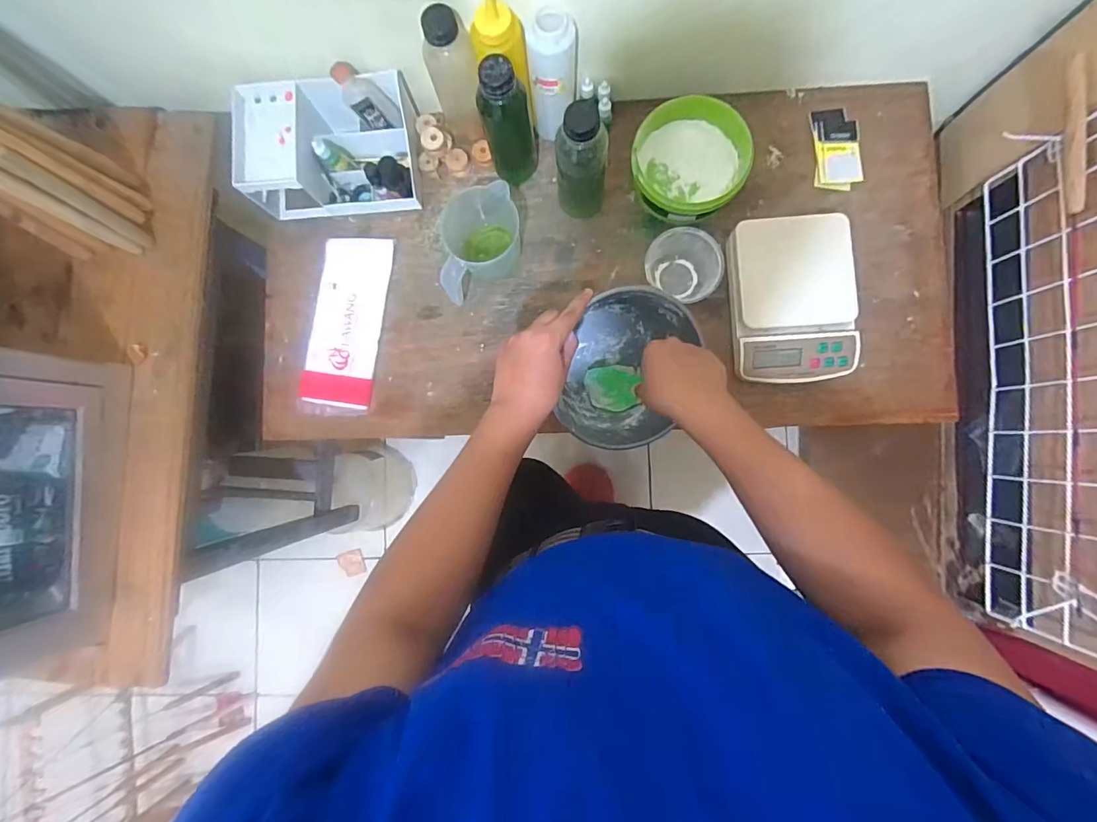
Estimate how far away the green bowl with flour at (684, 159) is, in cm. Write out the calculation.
Edge pixels: (691, 95), (691, 222)
True size ~ 17.4 cm
Size in the image = 222 - 95 = 127 px
Focal length ~ 480 px
Depth = focal length * true size / size in the image = 480 * 17.4 / 127 = 65.8 cm
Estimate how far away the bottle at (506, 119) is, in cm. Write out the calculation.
Edge pixels: (488, 55), (525, 181)
True size ~ 17.1 cm
Size in the image = sqrt((525 - 488)**2 + (181 - 55)**2) = 131 px
Depth = focal length * true size / size in the image = 480 * 17.1 / 131 = 62.7 cm
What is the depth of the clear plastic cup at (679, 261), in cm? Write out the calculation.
Edge pixels: (644, 265), (724, 265)
True size ~ 11.3 cm
Size in the image = 724 - 644 = 80 px
Depth = focal length * true size / size in the image = 480 * 11.3 / 80 = 67.8 cm
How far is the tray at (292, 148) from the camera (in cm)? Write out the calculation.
Edge pixels: (231, 144), (414, 144)
True size ~ 26.3 cm
Size in the image = 414 - 231 = 183 px
Depth = focal length * true size / size in the image = 480 * 26.3 / 183 = 69.0 cm
